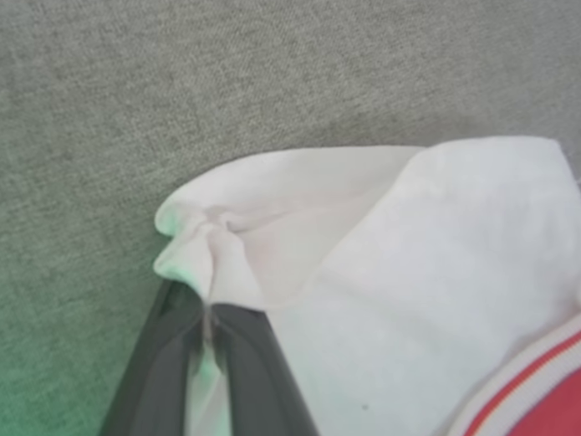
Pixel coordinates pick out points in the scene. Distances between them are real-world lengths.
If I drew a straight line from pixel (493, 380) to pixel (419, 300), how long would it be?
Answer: about 4.2 centimetres
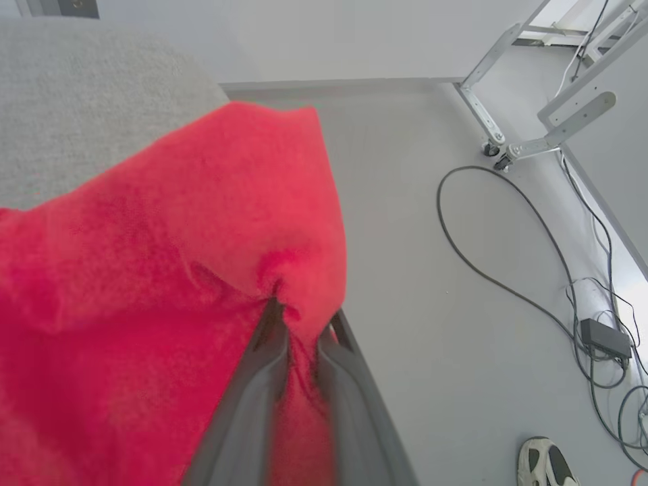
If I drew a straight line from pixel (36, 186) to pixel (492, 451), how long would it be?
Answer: about 67.2 centimetres
